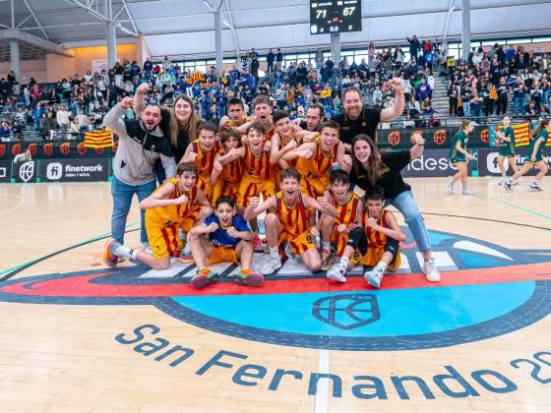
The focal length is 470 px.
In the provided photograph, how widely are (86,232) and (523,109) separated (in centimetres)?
1622

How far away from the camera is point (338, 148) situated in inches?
180

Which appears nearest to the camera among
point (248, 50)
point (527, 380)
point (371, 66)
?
point (527, 380)

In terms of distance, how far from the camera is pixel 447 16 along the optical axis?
2681 cm

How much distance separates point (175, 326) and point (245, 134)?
257cm

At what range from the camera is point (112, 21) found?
25.5 metres

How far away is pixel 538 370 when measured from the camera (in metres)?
2.47

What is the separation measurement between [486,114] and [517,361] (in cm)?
1665

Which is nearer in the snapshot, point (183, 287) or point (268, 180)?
point (183, 287)

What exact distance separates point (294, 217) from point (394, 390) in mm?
2454

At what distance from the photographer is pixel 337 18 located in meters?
19.4

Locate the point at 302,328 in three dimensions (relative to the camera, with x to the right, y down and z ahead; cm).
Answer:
(18, 81, 311)

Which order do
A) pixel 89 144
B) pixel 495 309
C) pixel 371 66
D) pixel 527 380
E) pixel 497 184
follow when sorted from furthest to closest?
pixel 371 66
pixel 89 144
pixel 497 184
pixel 495 309
pixel 527 380

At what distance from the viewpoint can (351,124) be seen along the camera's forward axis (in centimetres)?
483

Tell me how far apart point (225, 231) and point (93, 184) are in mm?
13007

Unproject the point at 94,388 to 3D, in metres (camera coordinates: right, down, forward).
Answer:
(-0.93, 0.94, 2.44)

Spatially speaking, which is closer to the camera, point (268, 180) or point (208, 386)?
point (208, 386)

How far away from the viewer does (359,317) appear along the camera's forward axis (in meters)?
3.30

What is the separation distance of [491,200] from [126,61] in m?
22.2

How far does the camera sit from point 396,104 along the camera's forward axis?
4.50 m

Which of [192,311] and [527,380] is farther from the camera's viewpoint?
[192,311]

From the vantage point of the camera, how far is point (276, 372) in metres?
2.56

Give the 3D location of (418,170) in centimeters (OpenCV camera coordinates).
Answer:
(457, -115, 1491)
